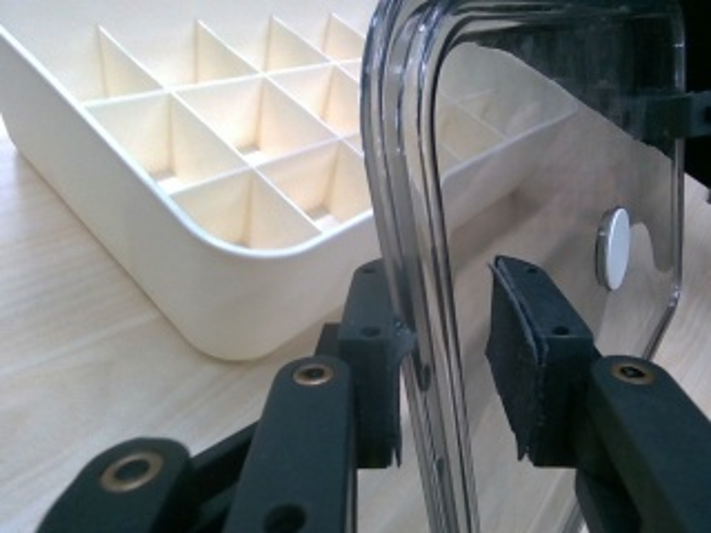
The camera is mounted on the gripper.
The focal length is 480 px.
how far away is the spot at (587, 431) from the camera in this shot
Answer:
7.0 cm or so.
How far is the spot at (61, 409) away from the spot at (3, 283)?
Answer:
Close to 6.4 cm.
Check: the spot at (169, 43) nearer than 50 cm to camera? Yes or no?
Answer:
yes
